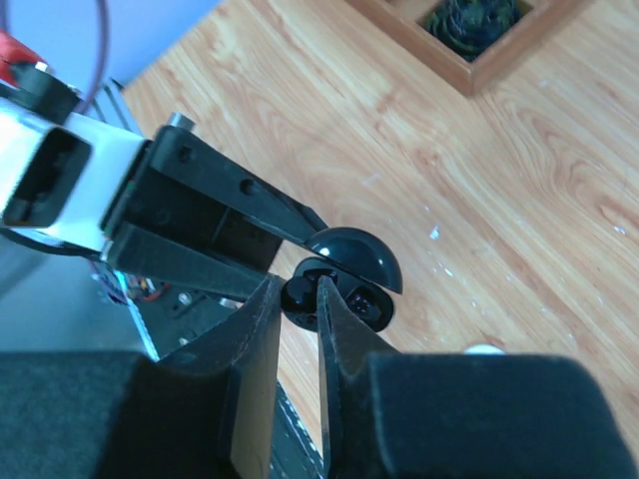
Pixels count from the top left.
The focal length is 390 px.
Depth to the spot at pixel x=320, y=121, please.
Options: 47.6 centimetres | 22.1 centimetres
Answer:
47.6 centimetres
Which one is more distant from the lens: the spot at pixel x=550, y=340 or the spot at pixel x=453, y=380?
Options: the spot at pixel x=453, y=380 | the spot at pixel x=550, y=340
Answer:
the spot at pixel x=550, y=340
is the spot at pixel x=95, y=298 further away than 120 centimetres from cam
Options: Yes | No
Answer:
No
Of the spot at pixel x=283, y=387 and the spot at pixel x=334, y=459, which sits deeper in the scene?
Options: the spot at pixel x=334, y=459 | the spot at pixel x=283, y=387
Answer:
the spot at pixel x=283, y=387
Estimate how far from the lens the spot at pixel x=370, y=156 is.
Options: 44.3 centimetres | 94.0 centimetres | 20.8 centimetres
Answer:
44.3 centimetres
What's the length of the vector from the spot at pixel x=334, y=459 to the spot at pixel x=550, y=340?
Options: 34.7 centimetres | 53.0 centimetres
Answer:
34.7 centimetres
